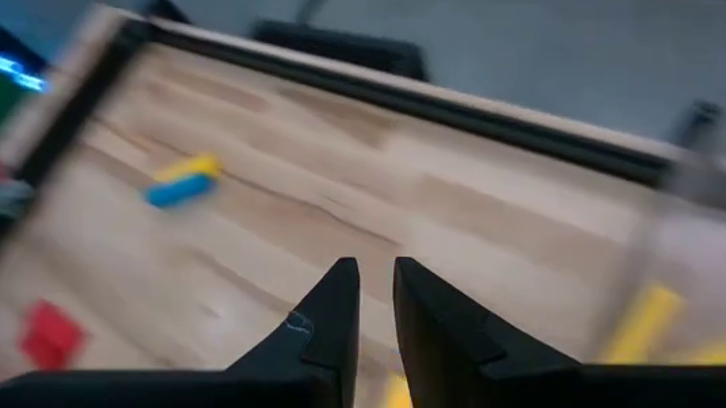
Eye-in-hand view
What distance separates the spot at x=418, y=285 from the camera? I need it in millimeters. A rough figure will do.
88 millimetres
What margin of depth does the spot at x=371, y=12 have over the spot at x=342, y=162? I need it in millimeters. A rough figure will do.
1276 millimetres
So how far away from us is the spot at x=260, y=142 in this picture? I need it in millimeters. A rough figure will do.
516 millimetres
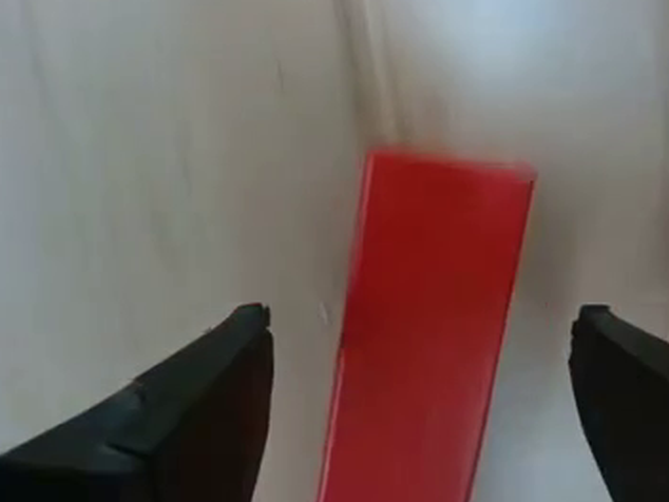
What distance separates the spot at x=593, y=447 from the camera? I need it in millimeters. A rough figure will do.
96 millimetres
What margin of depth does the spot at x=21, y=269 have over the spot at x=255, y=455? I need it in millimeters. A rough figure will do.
33 millimetres
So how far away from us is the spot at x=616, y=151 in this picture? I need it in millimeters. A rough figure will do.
115 millimetres
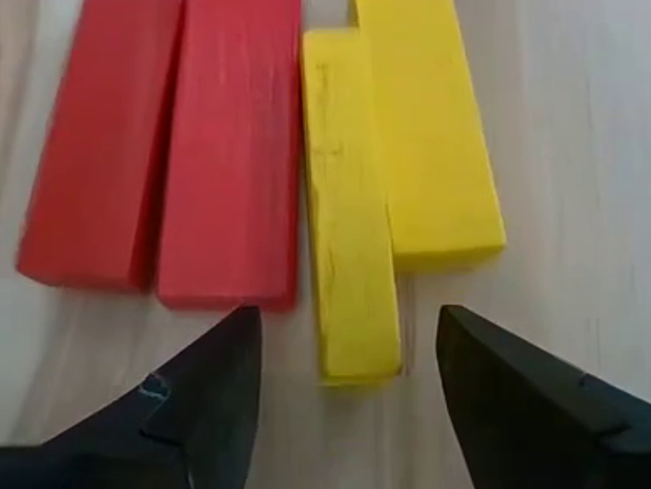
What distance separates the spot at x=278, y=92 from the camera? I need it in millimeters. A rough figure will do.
128 millimetres
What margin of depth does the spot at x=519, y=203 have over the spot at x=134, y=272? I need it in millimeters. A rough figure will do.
25 millimetres
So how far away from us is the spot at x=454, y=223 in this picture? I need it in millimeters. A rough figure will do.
119 millimetres
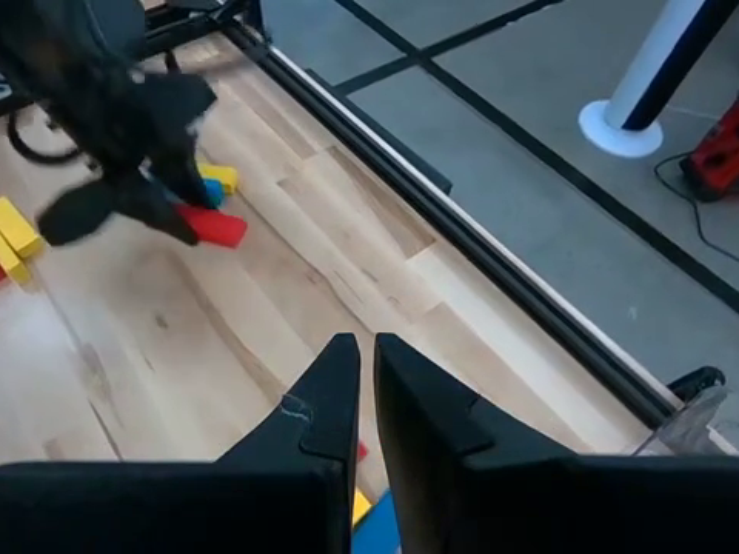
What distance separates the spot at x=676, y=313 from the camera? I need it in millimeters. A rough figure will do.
1531 millimetres
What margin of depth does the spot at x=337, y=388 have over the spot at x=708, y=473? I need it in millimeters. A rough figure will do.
40 millimetres
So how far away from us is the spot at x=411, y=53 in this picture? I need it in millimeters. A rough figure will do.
2101 millimetres
